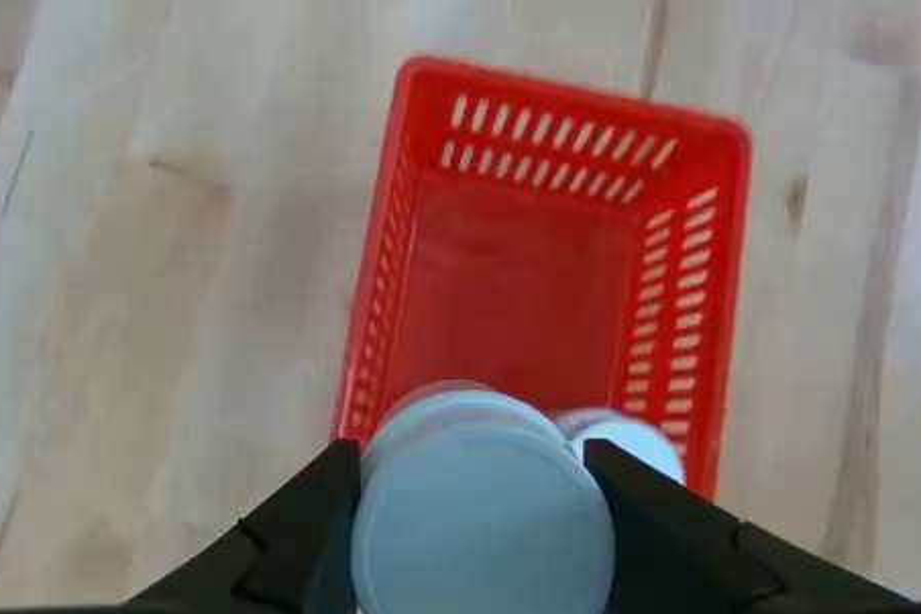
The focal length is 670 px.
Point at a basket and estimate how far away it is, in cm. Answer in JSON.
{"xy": [551, 274], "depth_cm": 25.3}
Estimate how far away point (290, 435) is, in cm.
24.2
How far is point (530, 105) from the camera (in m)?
0.21
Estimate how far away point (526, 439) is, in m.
0.08
